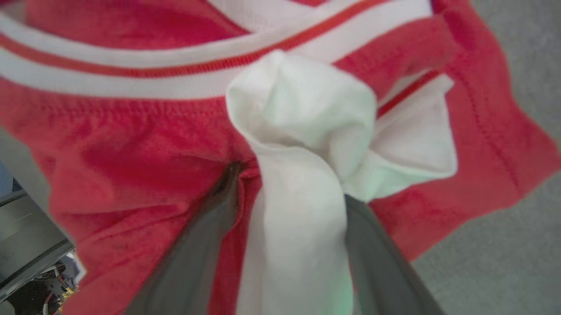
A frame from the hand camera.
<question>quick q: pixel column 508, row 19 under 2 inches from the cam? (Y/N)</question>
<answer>N.</answer>
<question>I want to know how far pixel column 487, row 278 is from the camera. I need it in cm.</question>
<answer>About 12.6 centimetres.</answer>
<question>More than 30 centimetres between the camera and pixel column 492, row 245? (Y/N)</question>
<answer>N.</answer>
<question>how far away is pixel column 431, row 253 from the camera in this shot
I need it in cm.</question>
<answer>About 12.2 centimetres.</answer>
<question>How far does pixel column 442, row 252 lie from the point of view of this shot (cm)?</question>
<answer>About 12.1 centimetres.</answer>
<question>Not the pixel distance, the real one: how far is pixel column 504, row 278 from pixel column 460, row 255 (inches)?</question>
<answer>About 1.6 inches.</answer>
